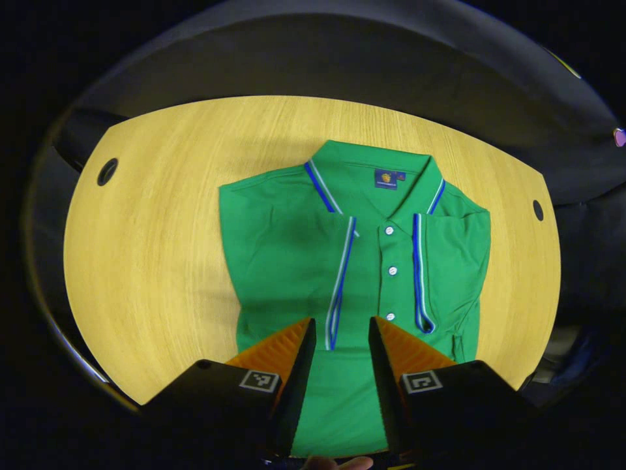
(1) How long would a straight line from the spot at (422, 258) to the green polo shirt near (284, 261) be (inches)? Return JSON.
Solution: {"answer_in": 5.6}
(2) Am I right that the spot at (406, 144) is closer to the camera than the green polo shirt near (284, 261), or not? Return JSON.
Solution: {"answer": false}
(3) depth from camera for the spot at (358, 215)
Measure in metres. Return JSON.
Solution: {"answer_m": 0.207}
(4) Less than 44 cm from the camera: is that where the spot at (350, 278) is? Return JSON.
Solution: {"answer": true}
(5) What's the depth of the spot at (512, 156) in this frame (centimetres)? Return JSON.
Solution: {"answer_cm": 26.8}
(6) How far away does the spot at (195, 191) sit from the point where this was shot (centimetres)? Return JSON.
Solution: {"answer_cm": 21.1}
